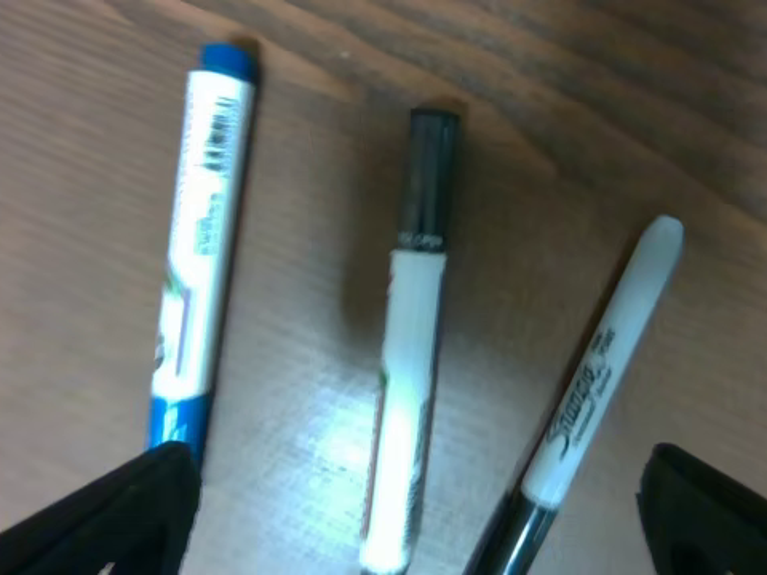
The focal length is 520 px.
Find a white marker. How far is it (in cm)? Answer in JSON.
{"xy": [595, 376], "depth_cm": 14.2}
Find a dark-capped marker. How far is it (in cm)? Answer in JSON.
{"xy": [414, 352], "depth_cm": 14.4}
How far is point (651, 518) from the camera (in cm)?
9.3
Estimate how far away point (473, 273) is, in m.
0.15
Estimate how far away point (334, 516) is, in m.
0.17
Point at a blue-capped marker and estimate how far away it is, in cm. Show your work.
Position in the image: (195, 257)
Edges: (169, 250), (232, 258)
Size in the image = √((232 - 169)² + (258 - 250)²) = 64 px
True size ≈ 1.7 cm
Distance = focal length × true size / size in the image = 520 × 1.7 / 64 = 13.8 cm
